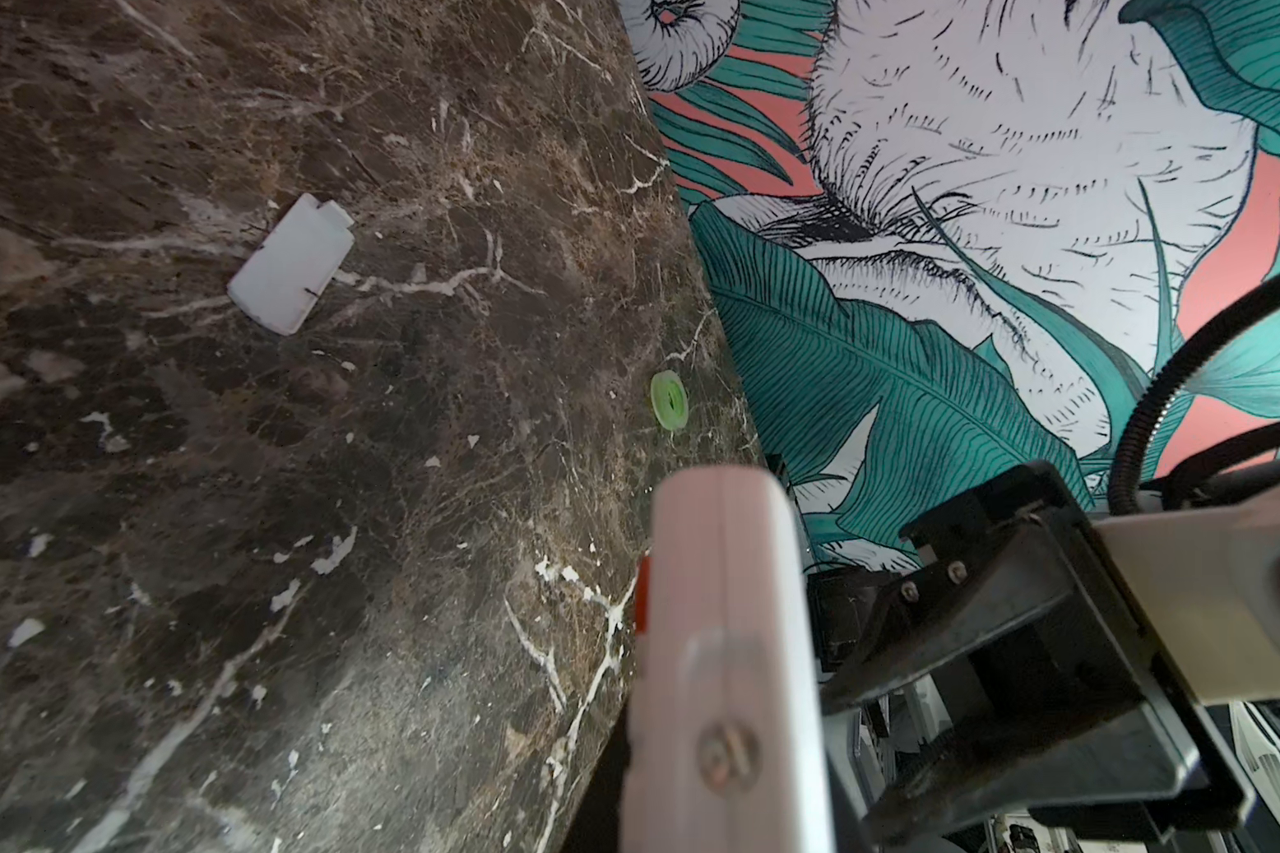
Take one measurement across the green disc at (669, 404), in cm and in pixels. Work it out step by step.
True size ~ 5.3 cm
Edges: (663, 371), (675, 430)
Apparent size = sqrt((675 - 663)**2 + (430 - 371)**2) = 60 px
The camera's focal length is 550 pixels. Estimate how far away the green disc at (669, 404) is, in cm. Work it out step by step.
Depth = focal length * true size / apparent size = 550 * 5.3 / 60 = 48.6 cm
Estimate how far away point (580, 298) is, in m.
0.418
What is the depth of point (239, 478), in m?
0.190
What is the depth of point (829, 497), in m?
0.831
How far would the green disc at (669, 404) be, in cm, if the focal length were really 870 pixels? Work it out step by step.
Depth = focal length * true size / apparent size = 870 * 5.3 / 60 = 76.8 cm
